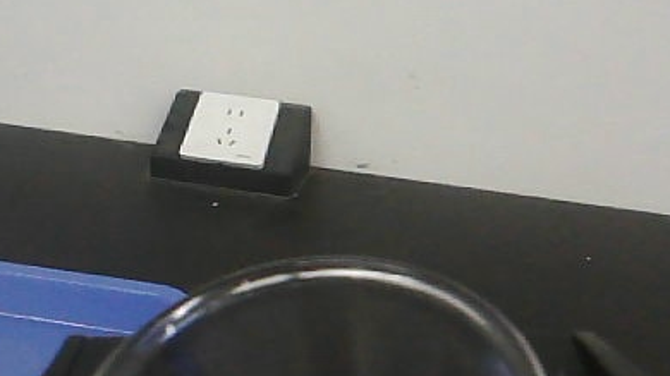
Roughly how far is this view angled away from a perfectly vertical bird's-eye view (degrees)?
approximately 67 deg
